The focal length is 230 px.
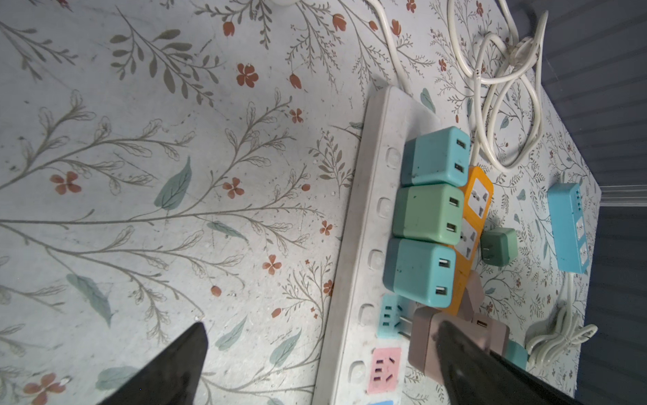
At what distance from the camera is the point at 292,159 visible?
0.626 feet

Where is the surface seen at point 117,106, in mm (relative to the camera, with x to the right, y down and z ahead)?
(-123, -53, 136)

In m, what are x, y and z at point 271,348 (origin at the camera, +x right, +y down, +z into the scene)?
(-0.041, 0.108, 0.183)

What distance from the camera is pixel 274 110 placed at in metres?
0.18

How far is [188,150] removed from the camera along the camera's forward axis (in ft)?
0.51

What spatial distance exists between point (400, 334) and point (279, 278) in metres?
0.12

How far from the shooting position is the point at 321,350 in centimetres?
20.6

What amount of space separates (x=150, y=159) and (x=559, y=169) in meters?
0.67

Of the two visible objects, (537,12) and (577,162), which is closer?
(537,12)

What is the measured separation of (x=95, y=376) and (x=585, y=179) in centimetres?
86.0

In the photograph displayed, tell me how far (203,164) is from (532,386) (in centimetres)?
25.5

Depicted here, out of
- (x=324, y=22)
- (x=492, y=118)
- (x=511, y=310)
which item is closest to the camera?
(x=324, y=22)

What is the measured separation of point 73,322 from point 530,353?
579 millimetres

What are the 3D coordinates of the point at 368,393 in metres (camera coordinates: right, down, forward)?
(0.037, 0.148, 0.193)

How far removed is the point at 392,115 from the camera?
205 millimetres

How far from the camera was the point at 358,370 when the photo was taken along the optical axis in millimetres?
188

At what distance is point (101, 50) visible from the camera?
132mm

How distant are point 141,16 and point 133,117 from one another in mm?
60

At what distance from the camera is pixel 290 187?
19.0 cm

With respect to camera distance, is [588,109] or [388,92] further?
[588,109]

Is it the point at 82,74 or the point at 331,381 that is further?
the point at 331,381

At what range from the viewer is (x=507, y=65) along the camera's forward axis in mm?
348

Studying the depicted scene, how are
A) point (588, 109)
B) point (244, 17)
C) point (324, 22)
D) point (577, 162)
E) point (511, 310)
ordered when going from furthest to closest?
1. point (577, 162)
2. point (588, 109)
3. point (511, 310)
4. point (324, 22)
5. point (244, 17)
